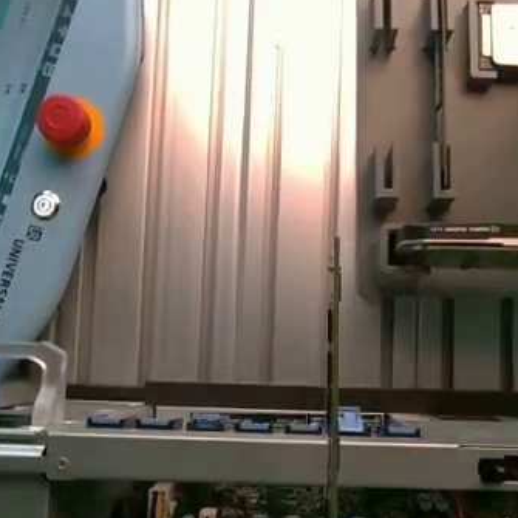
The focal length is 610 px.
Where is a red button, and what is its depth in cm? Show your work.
Position in the image: (64, 121)
Edges: (44, 101), (84, 141)
Apparent size = sqrt((84 - 44)^2 + (141 - 101)^2) = 57 px
Real size: about 3.2 cm
Depth = focal length * real size / apparent size = 610 * 3.2 / 57 = 34.2 cm
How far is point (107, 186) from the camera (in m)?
0.41
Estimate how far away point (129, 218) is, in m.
0.40
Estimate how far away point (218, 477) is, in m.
0.23
